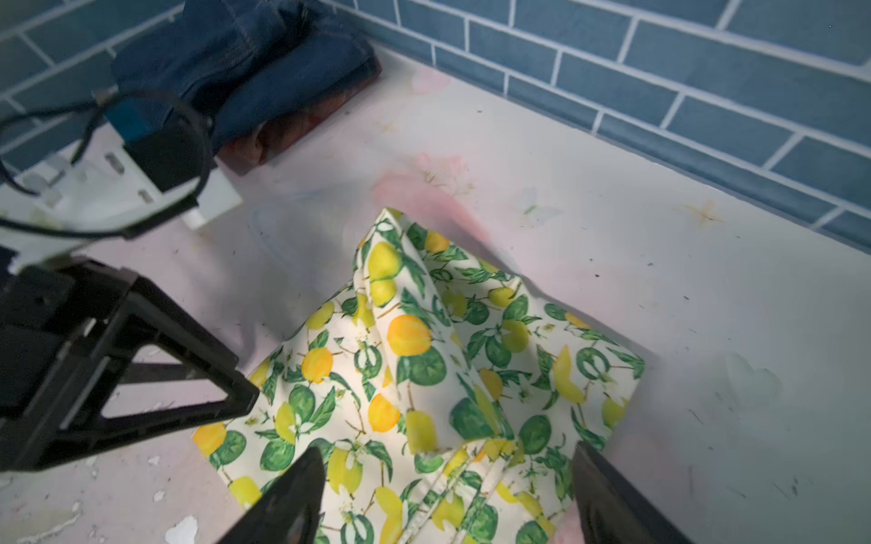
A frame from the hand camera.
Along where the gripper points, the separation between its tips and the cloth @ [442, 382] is 1.7 in.
